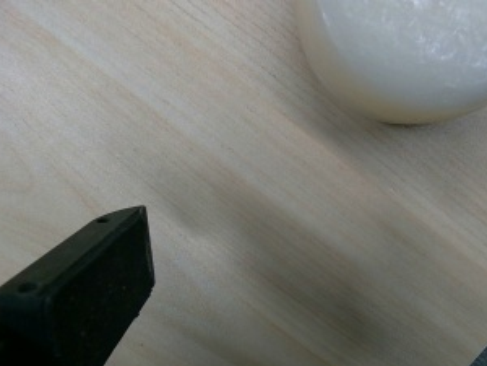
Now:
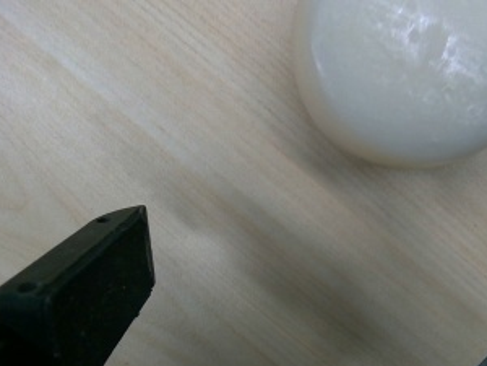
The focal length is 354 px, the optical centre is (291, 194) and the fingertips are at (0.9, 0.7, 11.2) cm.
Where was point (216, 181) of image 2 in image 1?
[224, 152]
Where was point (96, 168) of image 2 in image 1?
[101, 145]
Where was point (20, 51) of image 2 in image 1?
[18, 28]
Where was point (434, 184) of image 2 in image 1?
[447, 145]
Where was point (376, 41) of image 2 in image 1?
out of view
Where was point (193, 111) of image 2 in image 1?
[197, 81]
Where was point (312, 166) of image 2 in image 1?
[321, 132]
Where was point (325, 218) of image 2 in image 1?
[336, 186]
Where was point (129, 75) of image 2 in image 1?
[129, 47]
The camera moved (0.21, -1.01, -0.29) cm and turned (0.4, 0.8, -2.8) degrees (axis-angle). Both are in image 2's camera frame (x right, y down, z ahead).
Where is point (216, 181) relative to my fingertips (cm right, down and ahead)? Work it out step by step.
Match in image 1: (224, 152)
Lens distortion: small
With the camera's turn undone = (224, 152) rotated by (-0.4, -0.8, 2.8) degrees = (221, 151)
Disparity in y = 151 - 181 = -30 px
Pixels from centre = 151 - 194 = -43 px
Depth = (focal length · move down - pixels from centre · move ahead) / disparity = (354 · (-1.01) - (-43) · (-0.29)) / (-30) = (-357.54 - 12.47) / (-30) = -370.01 / (-30) = 12.3 cm
Right of the camera = (x - centre x) · depth / focal length = (216 - 291) · 12.3 / 354 = -2.6 cm
Down from the camera = (y - centre y) · depth / focal length = (181 - 194) · 12.3 / 354 = -0.5 cm
From the fingertips = (right, down, depth) - fingertips = (-2.6, -0.5, 12.3) - (0.9, 0.7, 11.2) = (-3.5, -1.2, 1.1) cm
Between the fingers? maybe
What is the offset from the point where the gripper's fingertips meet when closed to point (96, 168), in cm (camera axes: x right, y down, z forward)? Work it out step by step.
Match in image 1: (101, 145)
Lens distortion: small
With the camera's turn undone = (101, 145) rotated by (-0.4, -0.8, 2.8) degrees = (97, 138)
Disparity in y = 138 - 168 = -30 px
Pixels from centre = 138 - 194 = -56 px
Depth = (focal length · move down - pixels from centre · move ahead) / disparity = (354 · (-1.01) - (-56) · (-0.29)) / (-30) = (-357.54 - 16.24) / (-30) = -373.78 / (-30) = 12.5 cm
Right of the camera = (x - centre x) · depth / focal length = (96 - 291) · 12.5 / 354 = -6.9 cm
Down from the camera = (y - centre y) · depth / focal length = (168 - 194) · 12.5 / 354 = -0.9 cm
From the fingertips = (right, down, depth) - fingertips = (-6.9, -0.9, 12.5) - (0.9, 0.7, 11.2) = (-7.8, -1.6, 1.3) cm
Between the fingers? no
